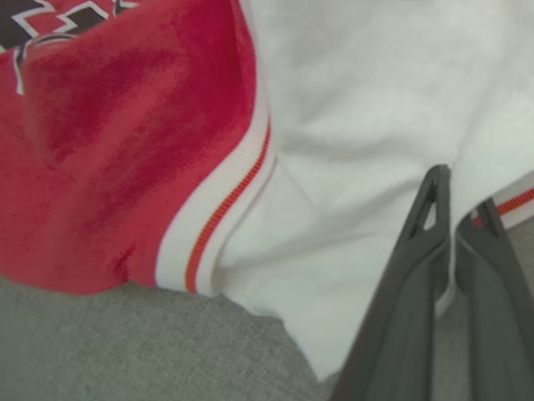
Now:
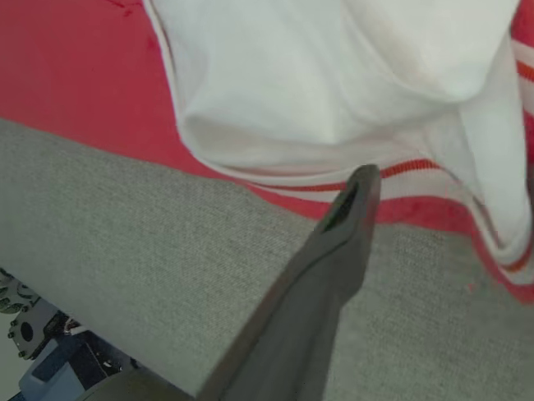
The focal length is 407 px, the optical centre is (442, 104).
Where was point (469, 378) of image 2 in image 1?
out of view
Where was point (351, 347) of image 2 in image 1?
out of view
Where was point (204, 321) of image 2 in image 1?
out of view
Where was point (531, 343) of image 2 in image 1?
out of view
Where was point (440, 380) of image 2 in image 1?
out of view
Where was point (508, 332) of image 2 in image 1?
out of view
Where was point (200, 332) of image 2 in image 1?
out of view
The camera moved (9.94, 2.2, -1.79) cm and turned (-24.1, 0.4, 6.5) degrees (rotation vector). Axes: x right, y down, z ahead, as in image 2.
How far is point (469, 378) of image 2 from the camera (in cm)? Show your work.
Match in image 1: out of view, so can't triangulate
Depth by eye: about 11.5 cm
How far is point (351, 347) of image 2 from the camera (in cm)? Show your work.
Match in image 1: out of view, so can't triangulate
Depth by eye: about 12.4 cm
